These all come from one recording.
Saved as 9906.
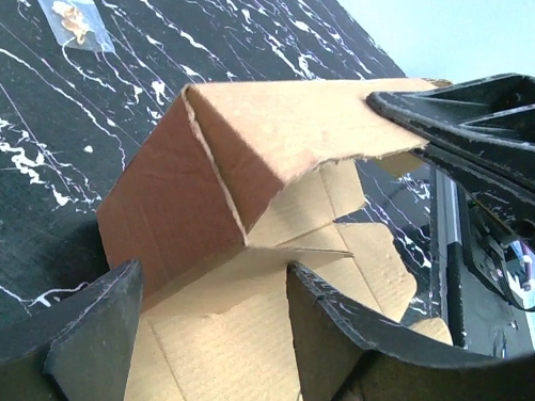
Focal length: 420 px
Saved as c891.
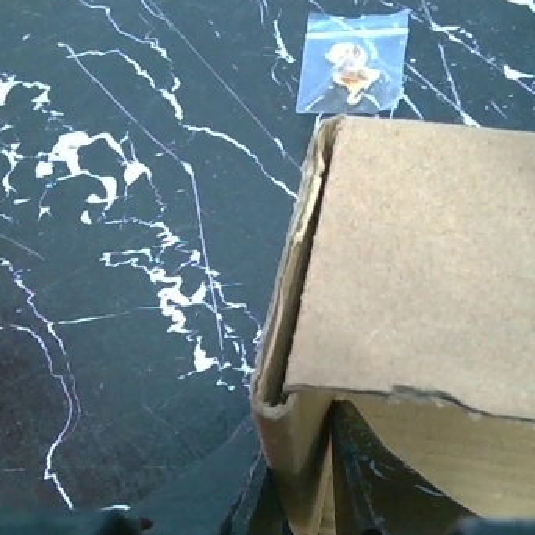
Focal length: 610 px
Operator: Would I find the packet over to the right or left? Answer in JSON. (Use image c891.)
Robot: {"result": "right"}
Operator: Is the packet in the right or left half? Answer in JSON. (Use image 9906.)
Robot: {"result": "left"}
